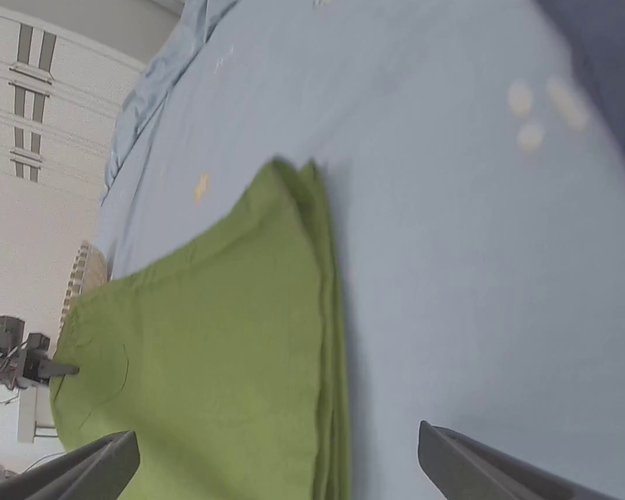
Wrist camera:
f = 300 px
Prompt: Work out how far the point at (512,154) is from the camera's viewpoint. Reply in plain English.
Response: It's about 106mm away.

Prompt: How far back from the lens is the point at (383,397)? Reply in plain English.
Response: 112mm, roughly.

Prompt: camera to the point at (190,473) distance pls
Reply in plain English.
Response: It's 157mm away.

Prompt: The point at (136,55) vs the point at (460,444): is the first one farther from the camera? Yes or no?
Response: Yes.

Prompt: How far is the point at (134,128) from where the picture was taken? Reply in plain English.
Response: Around 836mm.

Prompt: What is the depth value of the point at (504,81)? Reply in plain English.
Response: Maybe 115mm.

